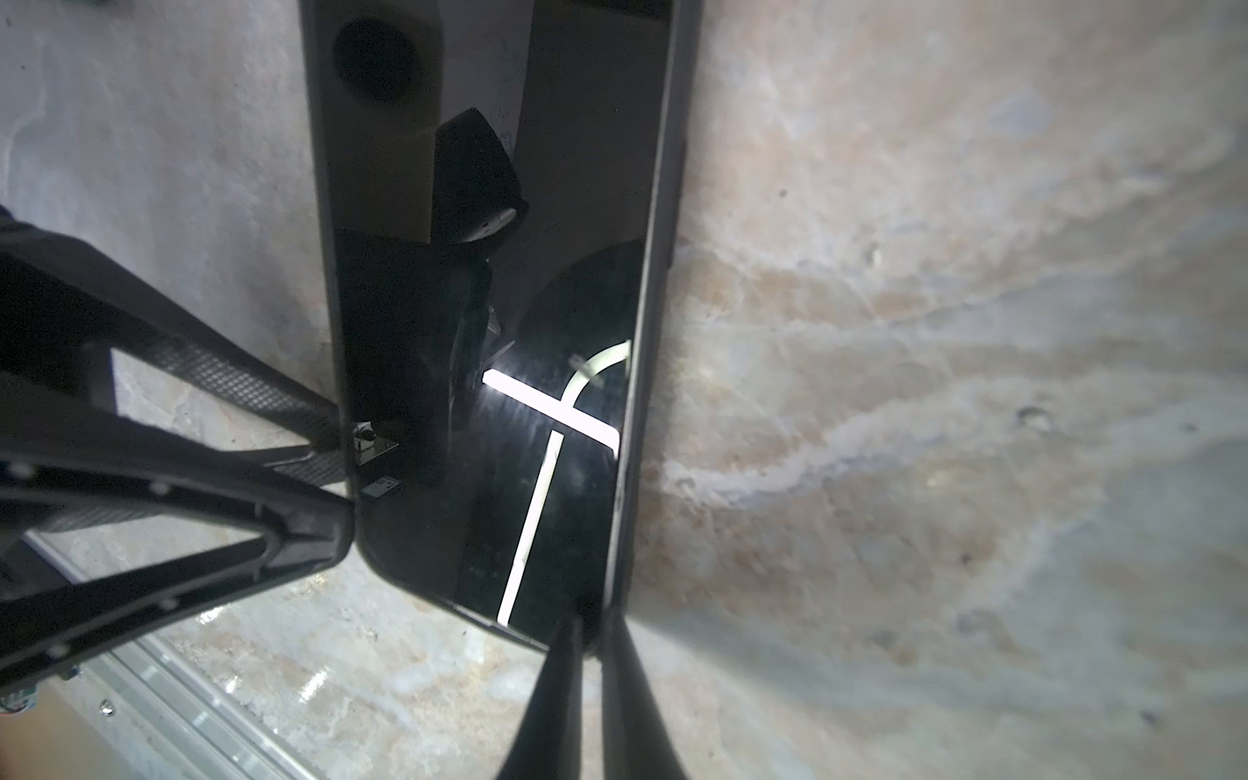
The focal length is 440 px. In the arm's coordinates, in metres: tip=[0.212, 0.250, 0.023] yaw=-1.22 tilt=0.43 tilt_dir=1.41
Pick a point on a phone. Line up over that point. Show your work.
Phone: at (500, 117)
Going straight down, the gripper lands at: (605, 601)
Offset right in the picture ≈ -0.018 m
Offset up in the picture ≈ 0.098 m
Picture right, in the arm's axes = (cos(yaw), sin(yaw)) = (cos(-1.22), sin(-1.22)) = (0.344, -0.939)
Picture up, in the arm's axes = (-sin(yaw), cos(yaw)) = (0.939, 0.344)
Move = offset right × picture right + offset up × picture up = -0.018 × (0.344, -0.939) + 0.098 × (0.939, 0.344) = (0.086, 0.051) m
Goal = tip + move = (0.212, 0.250) + (0.086, 0.051) = (0.298, 0.301) m
Length of the move = √(0.086² + 0.051²) = 0.100 m
Lined up already (within 0.02 m)? 0.100 ≥ 0.02, so no
